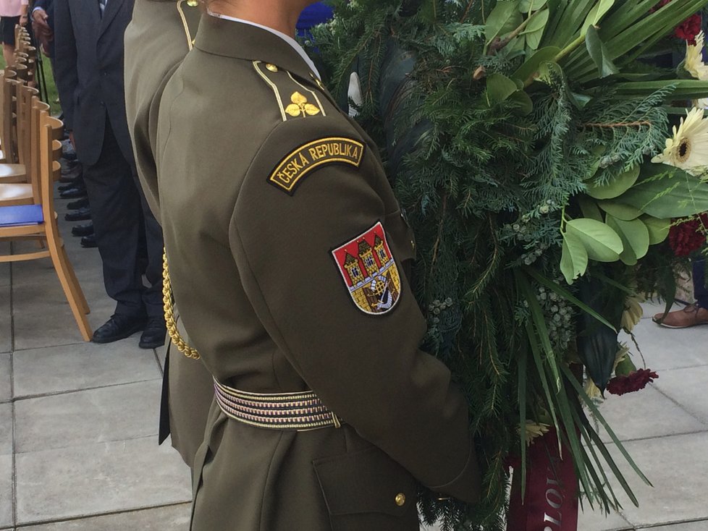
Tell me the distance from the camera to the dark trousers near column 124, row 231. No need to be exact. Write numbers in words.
Four hundred seventy-eight centimetres
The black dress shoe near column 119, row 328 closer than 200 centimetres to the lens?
Nope
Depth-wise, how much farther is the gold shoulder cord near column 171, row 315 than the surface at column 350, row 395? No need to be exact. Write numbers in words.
Forty centimetres
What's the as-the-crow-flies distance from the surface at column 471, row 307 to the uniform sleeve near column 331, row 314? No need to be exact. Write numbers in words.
Twenty-eight centimetres
